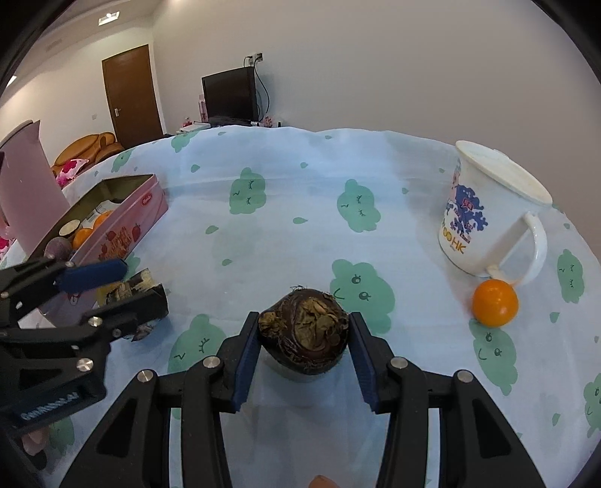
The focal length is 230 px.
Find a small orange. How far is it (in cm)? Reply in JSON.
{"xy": [495, 304], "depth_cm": 11.6}
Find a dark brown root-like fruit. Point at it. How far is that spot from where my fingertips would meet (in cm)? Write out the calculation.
Where the fingertips would meet: pixel (305, 322), depth ~ 12.9 cm
Dark brown root-like fruit: pixel (303, 331), depth ~ 10.0 cm
Ahead = object depth - fingertip depth = 10.0 - 12.9 = -2.9 cm
Right of the fingertips ~ -0.1 cm
Down from the fingertips ~ -0.4 cm
Total distance = sqrt(ahead**2 + right**2 + down**2) = sqrt((-2.9)**2 + (-0.1)**2 + (-0.4)**2) = 2.9 cm
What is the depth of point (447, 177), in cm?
22.3
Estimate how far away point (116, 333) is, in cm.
8.6
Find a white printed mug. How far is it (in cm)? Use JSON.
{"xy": [495, 200], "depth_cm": 11.7}
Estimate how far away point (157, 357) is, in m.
0.123
